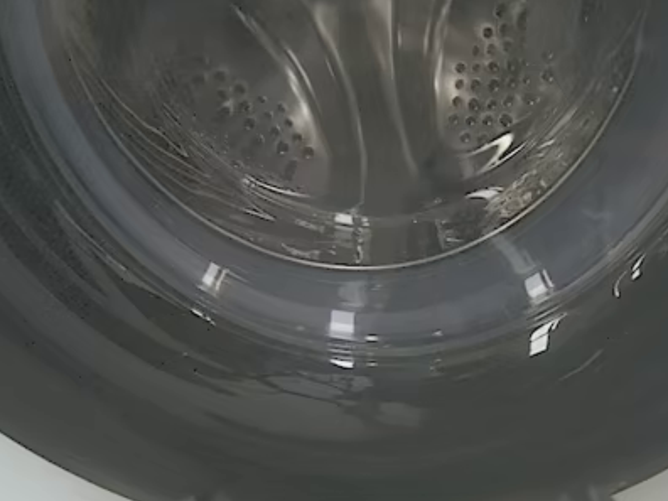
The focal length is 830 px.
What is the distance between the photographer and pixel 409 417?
38.5cm

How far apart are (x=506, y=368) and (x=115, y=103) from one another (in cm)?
20.7

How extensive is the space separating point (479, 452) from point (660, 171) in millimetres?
155

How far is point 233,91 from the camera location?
382 millimetres

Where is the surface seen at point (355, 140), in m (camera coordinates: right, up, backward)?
(0.011, 0.050, -0.399)

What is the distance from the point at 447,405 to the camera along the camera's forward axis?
0.39 metres

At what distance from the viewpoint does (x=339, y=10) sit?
0.37 metres

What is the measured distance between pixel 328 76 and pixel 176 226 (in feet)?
0.31

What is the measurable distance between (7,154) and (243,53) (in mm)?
106

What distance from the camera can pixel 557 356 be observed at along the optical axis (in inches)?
14.92

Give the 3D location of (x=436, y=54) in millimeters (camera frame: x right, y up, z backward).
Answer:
(46, 86, -379)

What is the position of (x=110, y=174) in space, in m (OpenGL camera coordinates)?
(-0.092, 0.030, -0.363)

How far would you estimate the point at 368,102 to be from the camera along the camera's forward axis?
1.282 ft

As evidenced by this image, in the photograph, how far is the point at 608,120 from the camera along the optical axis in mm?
378

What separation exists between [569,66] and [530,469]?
7.40 inches

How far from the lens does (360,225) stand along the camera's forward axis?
0.41 metres

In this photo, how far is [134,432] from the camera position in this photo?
373 mm

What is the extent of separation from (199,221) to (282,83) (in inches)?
2.84
